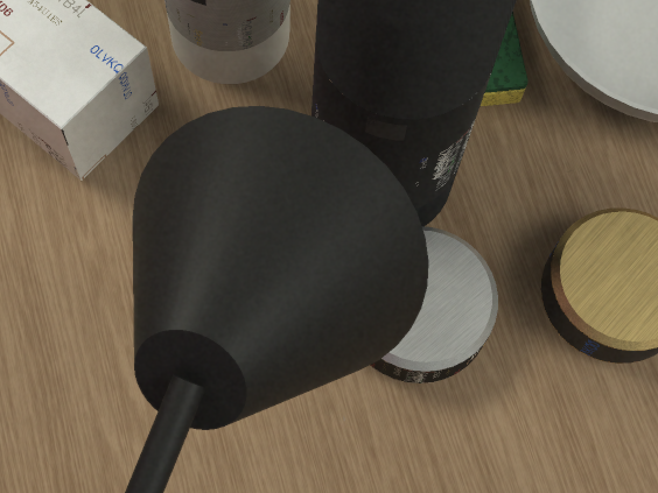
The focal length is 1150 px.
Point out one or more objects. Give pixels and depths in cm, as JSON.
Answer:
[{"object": "box", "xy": [37, 54], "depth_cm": 64.1}, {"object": "can", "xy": [621, 286], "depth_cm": 64.3}]

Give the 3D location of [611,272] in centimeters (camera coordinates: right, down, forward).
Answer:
(15.8, 1.4, 64.6)

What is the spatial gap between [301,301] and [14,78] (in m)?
0.317

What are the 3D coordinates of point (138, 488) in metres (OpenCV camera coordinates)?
(-0.062, 0.078, 0.370)

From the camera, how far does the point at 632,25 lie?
74.0cm

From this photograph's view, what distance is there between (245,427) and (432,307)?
0.406ft

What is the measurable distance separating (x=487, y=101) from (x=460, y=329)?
160 millimetres

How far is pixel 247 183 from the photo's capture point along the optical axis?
1.321 ft

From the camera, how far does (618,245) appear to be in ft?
2.138

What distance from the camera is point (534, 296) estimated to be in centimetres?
67.6

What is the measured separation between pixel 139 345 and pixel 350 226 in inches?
3.37

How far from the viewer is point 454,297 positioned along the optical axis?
636 mm

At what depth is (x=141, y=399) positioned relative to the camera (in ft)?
2.114

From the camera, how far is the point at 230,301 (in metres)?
0.376

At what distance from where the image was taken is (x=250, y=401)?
37.8 cm
